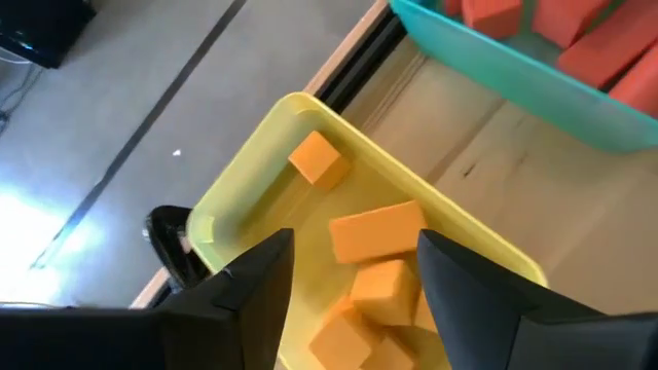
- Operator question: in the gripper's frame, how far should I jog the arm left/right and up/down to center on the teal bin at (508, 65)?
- The sideways and vertical offset from the gripper's axis to the teal bin at (508, 65) is 3.5 in right and 2.2 in up.
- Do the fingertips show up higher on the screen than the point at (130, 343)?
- Yes.
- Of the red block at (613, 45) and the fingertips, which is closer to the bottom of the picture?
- The fingertips are closer to the bottom edge than the red block at (613, 45).
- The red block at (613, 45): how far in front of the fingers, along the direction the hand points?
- Around 4.6 in forward.
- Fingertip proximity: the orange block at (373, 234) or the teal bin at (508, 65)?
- The orange block — that one's closer.
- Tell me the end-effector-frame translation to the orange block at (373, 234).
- Shift 0.6 in right, 1.7 in down and 3.6 in forward.
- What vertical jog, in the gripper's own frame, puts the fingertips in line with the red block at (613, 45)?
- The up/down move of the end effector in its own frame that lines it up with the red block at (613, 45) is 2.7 in up.
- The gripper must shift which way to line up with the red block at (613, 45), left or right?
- From what I can see, right.
